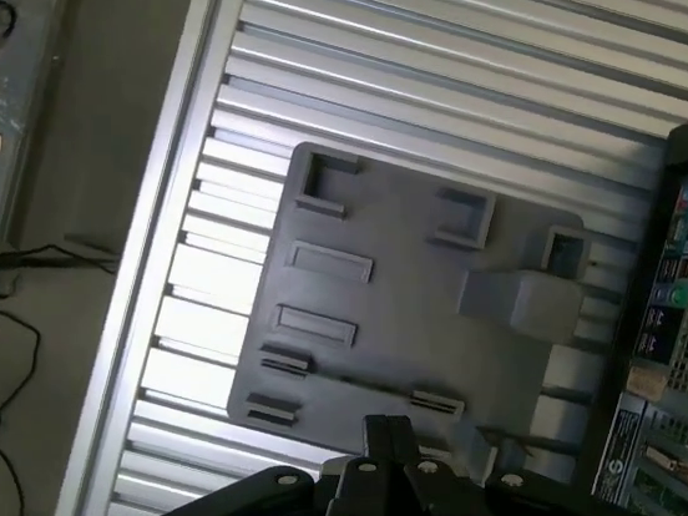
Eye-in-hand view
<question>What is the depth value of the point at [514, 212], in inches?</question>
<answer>Estimated at 13.9 inches.</answer>
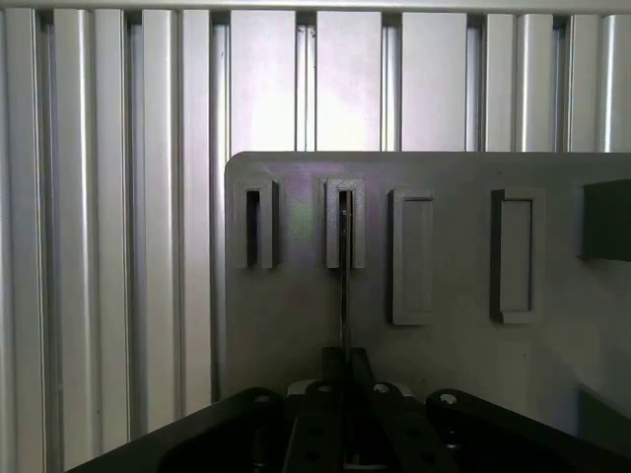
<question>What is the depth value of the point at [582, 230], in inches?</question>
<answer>Estimated at 6.8 inches.</answer>
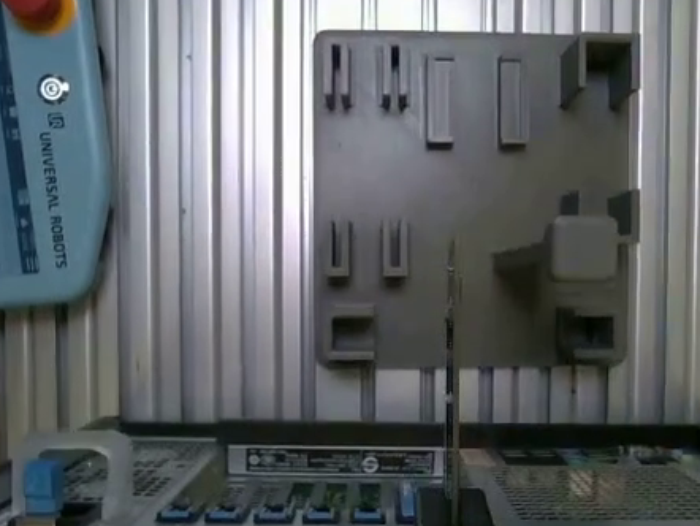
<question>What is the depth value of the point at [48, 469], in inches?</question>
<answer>Estimated at 9.8 inches.</answer>
